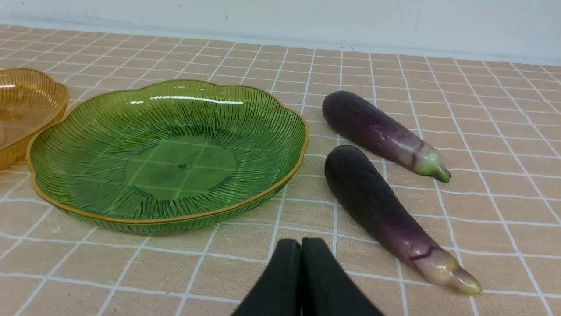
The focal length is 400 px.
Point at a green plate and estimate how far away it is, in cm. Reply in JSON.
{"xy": [263, 132], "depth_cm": 43.2}
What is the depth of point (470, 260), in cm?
31.2
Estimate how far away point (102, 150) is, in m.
0.41
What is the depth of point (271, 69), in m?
0.64
